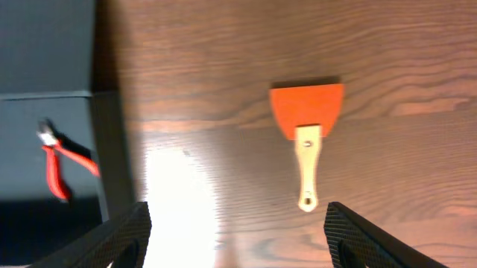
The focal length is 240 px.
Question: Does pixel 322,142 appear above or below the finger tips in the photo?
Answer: Above.

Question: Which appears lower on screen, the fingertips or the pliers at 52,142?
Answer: The fingertips.

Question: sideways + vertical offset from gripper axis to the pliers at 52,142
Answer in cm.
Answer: Left: 23.5 cm; down: 6.6 cm.

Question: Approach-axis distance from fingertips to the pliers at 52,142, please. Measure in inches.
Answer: About 7.8 in.

